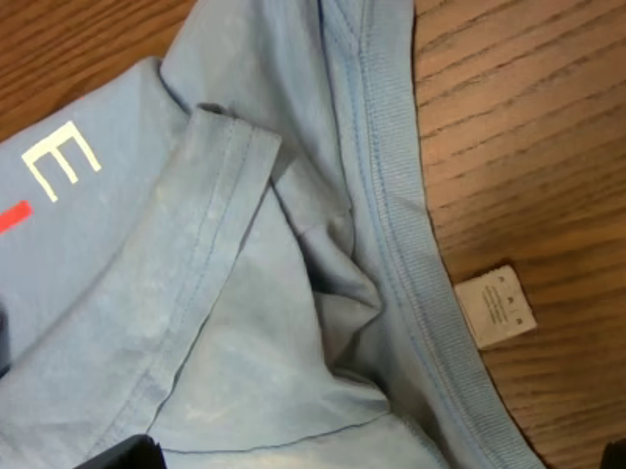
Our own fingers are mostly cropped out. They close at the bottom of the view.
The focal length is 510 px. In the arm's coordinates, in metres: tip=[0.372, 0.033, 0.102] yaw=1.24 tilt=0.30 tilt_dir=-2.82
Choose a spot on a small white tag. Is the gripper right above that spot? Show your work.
Small white tag: at (490, 294)
Where the gripper would land: (433, 315)
Error right in the image ≈ 0.022 m
Error up in the image ≈ 0.009 m
Image right, in the arm's axes = (cos(yaw), sin(yaw)) = (cos(1.24), sin(1.24)) = (0.325, 0.946)
Image up, in the arm's axes = (-sin(yaw), cos(yaw)) = (-0.946, 0.325)
Move = error right · image right + error up · image up = 0.022 · (0.325, 0.946) + 0.009 · (-0.946, 0.325) = (-0.001, 0.024) m
New position = tip + move = (0.372, 0.033) + (-0.001, 0.024) = (0.371, 0.057) m
Length of the move = √((-0.001)² + 0.024²) = 0.024 m
Lined up (within 0.02 m)? 0.024 ≥ 0.02, so no
